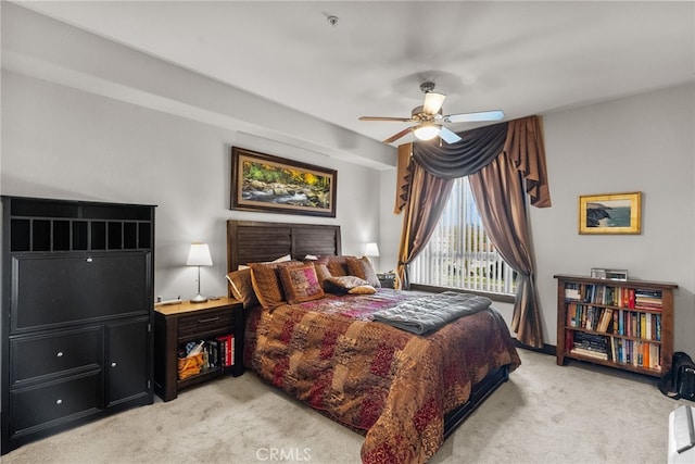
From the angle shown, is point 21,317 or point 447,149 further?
point 447,149

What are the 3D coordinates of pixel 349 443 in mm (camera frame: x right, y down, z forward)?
(11, 1402, 2176)

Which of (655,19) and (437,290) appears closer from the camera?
(655,19)

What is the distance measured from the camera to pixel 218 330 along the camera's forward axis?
3088 mm

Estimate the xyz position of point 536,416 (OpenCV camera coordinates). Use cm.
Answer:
(147, 143, 254)

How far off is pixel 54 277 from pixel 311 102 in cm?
275

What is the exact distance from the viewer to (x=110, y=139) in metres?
2.88

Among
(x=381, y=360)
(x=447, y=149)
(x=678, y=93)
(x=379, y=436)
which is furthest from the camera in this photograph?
(x=447, y=149)

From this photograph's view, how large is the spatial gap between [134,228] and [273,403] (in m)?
1.89

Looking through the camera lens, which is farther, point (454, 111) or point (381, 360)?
point (454, 111)

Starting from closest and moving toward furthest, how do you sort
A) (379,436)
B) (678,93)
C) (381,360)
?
(379,436) < (381,360) < (678,93)

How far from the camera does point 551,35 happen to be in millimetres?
2375

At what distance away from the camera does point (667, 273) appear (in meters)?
3.23

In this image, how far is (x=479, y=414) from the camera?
2574 mm

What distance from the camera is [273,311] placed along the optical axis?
3.10 m

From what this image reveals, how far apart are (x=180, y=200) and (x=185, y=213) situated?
0.45ft

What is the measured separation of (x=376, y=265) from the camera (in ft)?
18.9

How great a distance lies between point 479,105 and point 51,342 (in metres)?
4.35

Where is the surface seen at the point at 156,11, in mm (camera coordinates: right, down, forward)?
(-1270, -1468, 2189)

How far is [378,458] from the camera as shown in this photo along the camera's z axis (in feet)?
6.03

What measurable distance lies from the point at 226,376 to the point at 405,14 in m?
3.41

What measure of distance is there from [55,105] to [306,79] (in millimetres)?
2041

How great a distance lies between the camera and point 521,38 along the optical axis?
7.91 feet
